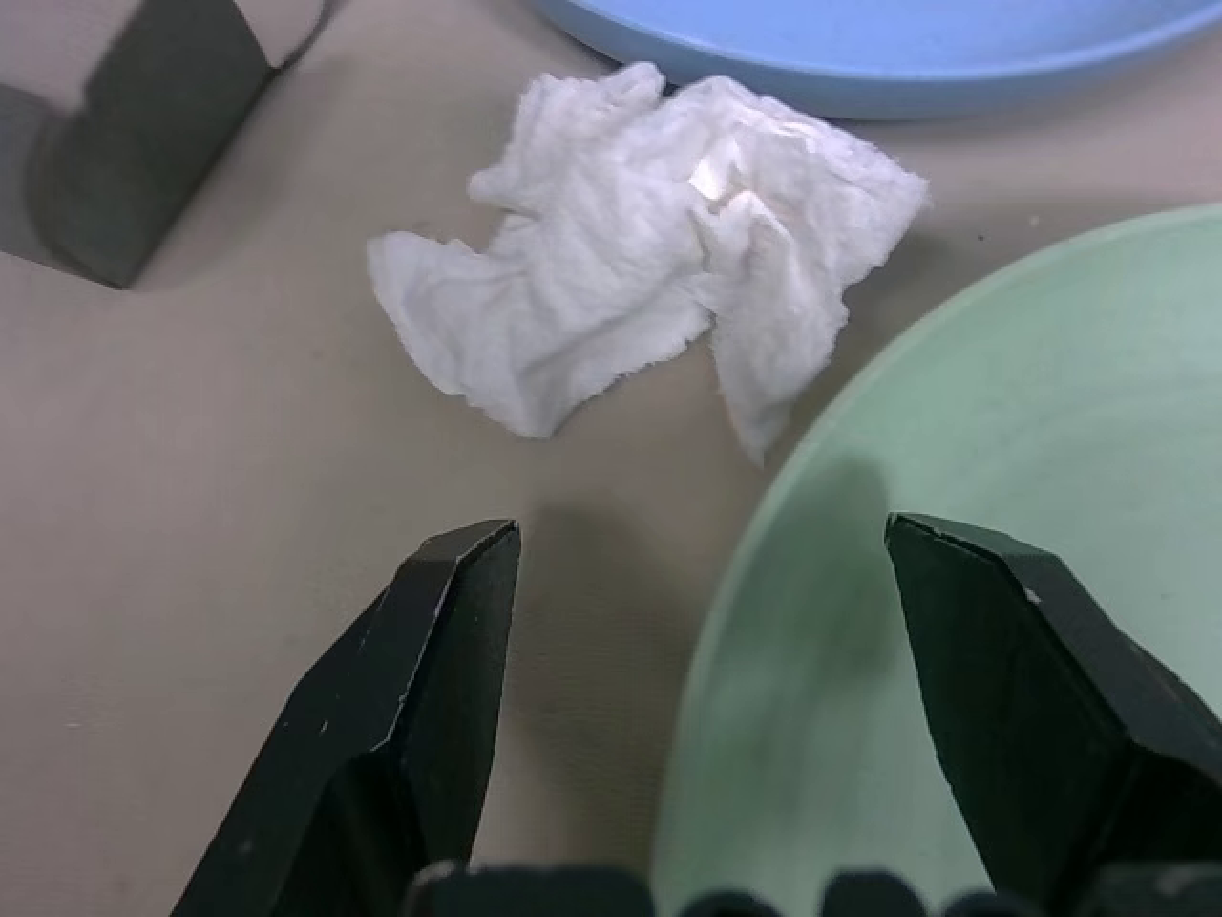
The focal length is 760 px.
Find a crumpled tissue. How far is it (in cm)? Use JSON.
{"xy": [642, 258], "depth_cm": 10.5}
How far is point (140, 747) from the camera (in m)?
0.11
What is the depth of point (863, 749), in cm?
9.9
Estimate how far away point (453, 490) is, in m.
0.12
